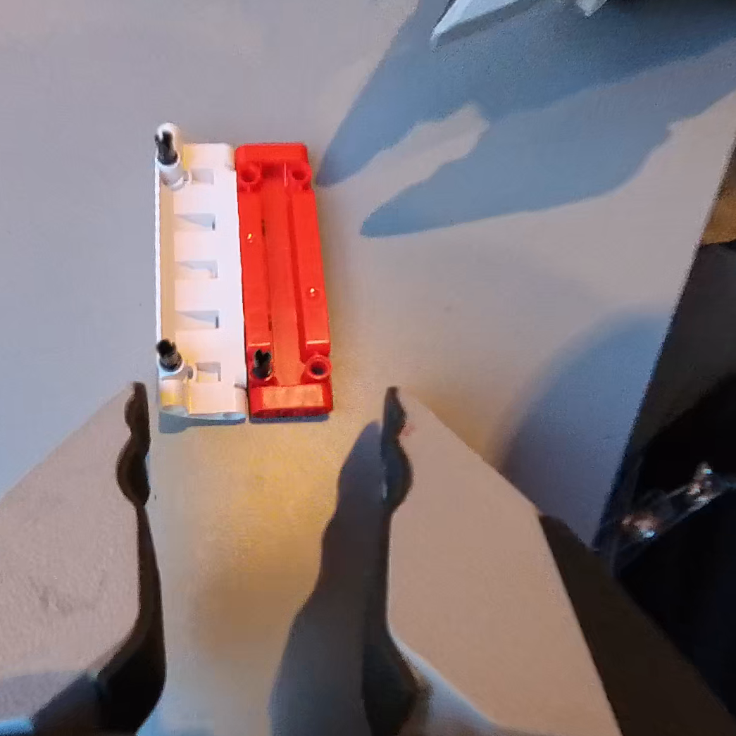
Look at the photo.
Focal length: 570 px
Q: Next: the surface at column 34, row 341 or the surface at column 39, row 486, which is closer to the camera?
A: surface at column 39, row 486
Q: Next: the surface at column 720, row 162 or the surface at column 370, row 345, which is closer to the camera?
A: surface at column 370, row 345
Q: Next: the surface at column 366, row 596 or the surface at column 420, row 28, which is closer to the camera?
A: surface at column 366, row 596
Q: does the surface at column 506, row 428 sit further than 30 cm away from the lens
Answer yes or no.
A: No
Q: Between the surface at column 366, row 596 and the surface at column 506, row 428, what's the distance? Answer in cm. Just the number.
A: 6.5
Q: Taking depth into account, what's the distance between the surface at column 720, row 162 and the surface at column 39, row 486? Answer in cm. Just the number.
A: 24.7
